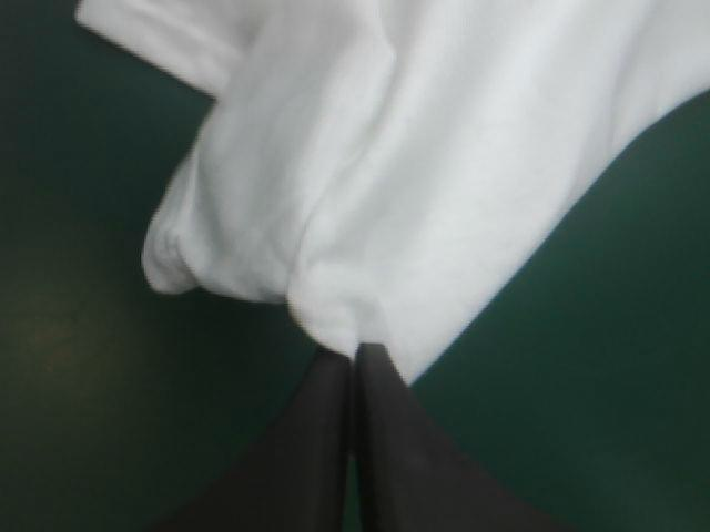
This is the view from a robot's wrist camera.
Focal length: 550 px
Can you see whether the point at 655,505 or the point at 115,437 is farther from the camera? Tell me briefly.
The point at 655,505, by depth.
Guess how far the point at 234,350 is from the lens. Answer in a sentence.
It's 23.2 centimeters away.
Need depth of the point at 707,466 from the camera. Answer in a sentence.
Its depth is about 28.0 centimeters.
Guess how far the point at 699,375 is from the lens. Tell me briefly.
Roughly 27.1 centimeters.
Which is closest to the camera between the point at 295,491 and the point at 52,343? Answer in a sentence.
The point at 295,491 is closest.
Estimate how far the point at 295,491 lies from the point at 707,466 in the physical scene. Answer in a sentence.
My estimate is 29.7 centimeters.
